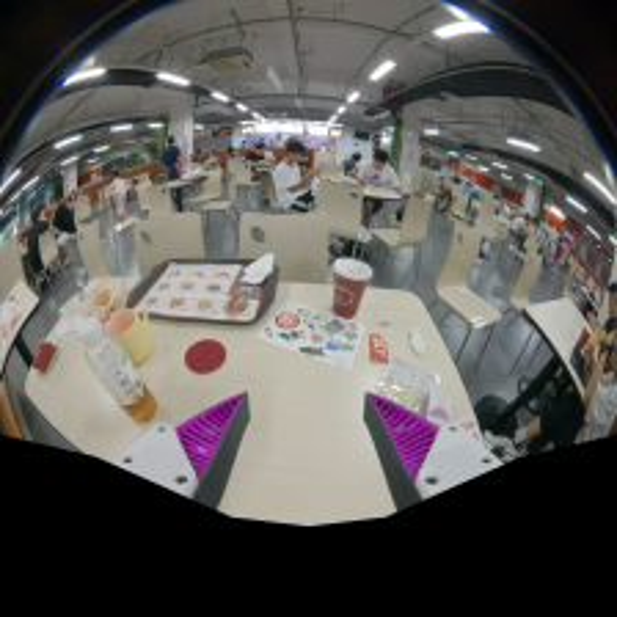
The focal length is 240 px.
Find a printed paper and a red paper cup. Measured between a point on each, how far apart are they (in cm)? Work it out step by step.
Printed paper: at (312, 331), depth ≈ 54.1 cm
Red paper cup: at (351, 287), depth ≈ 52.6 cm
Offset across the image ≈ 13.0 cm
Depth offset = 54.1 - 52.6 = 1.5 cm
Straight-line distance = √(offset across the image² + depth offset²) = √(13.0² + 1.5²) = 13.1 cm
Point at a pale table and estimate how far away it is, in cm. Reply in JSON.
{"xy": [290, 414], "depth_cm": 37.5}
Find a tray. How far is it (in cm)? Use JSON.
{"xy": [202, 290], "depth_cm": 61.4}
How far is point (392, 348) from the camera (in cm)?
51.6
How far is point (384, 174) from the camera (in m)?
2.51
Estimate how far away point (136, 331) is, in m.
0.38
